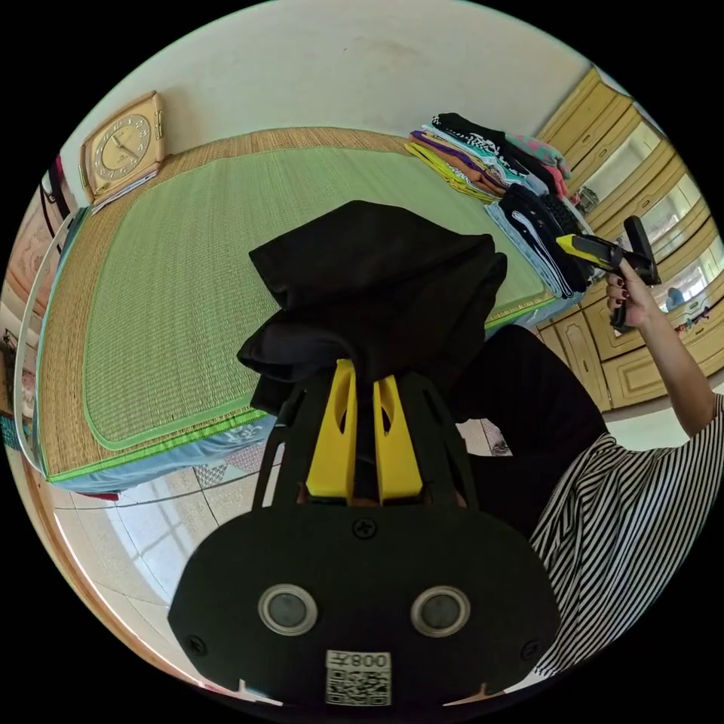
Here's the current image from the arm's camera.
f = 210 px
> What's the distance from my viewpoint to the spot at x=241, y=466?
86.2cm
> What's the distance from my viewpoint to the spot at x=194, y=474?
78.0cm
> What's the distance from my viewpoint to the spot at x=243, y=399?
29.7cm
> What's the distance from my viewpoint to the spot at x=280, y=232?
40.6cm
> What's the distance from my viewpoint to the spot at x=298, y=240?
37.0cm
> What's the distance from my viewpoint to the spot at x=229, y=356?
30.9cm
